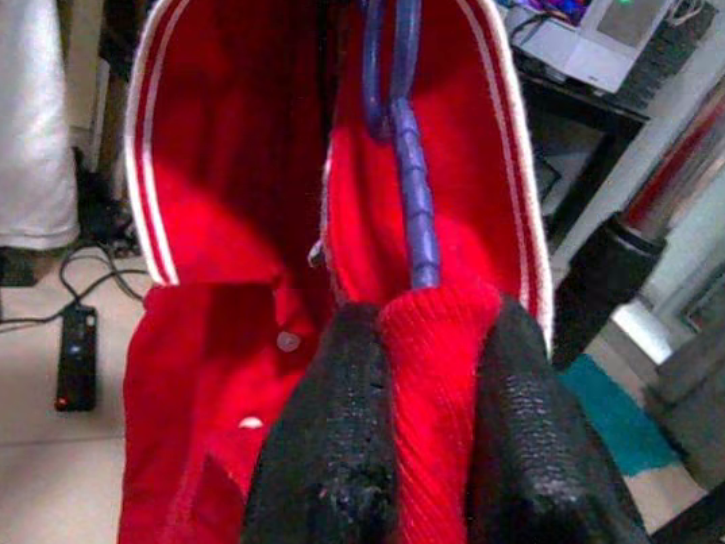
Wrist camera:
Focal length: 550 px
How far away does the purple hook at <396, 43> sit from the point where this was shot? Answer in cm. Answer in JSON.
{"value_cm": 11.2}

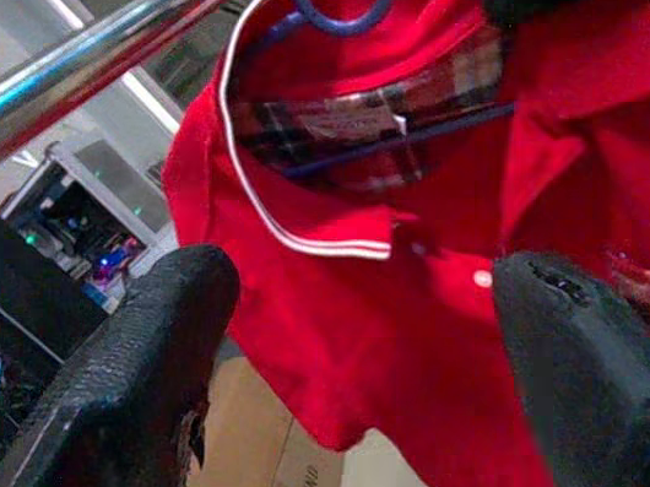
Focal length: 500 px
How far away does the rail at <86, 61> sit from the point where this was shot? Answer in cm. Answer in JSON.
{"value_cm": 19.2}

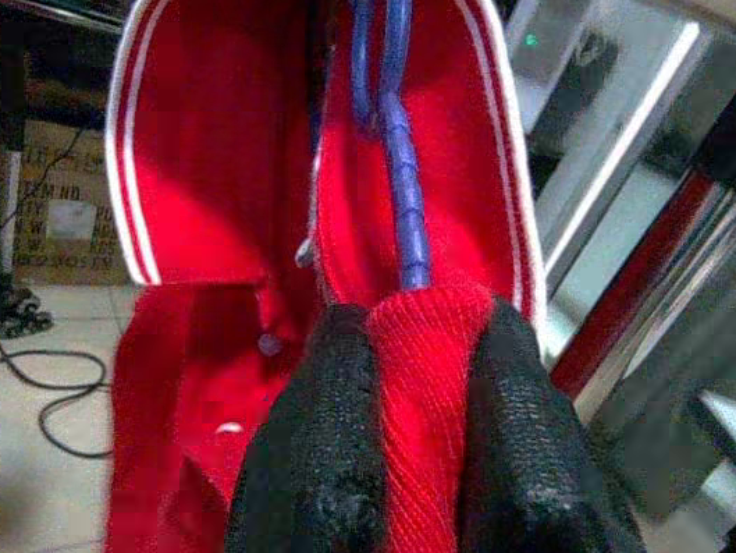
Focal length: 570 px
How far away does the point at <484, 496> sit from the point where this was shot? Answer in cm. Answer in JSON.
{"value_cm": 6.1}

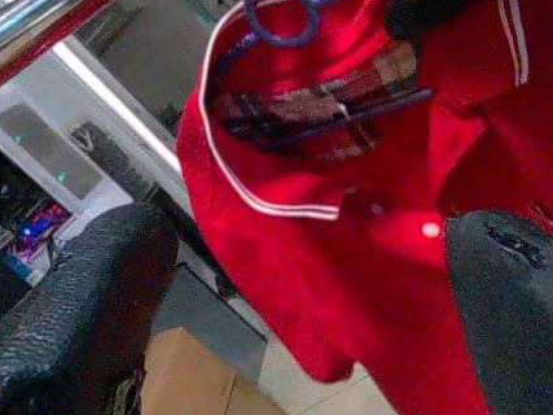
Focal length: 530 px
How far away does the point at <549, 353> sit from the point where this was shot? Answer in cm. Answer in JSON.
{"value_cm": 6.8}

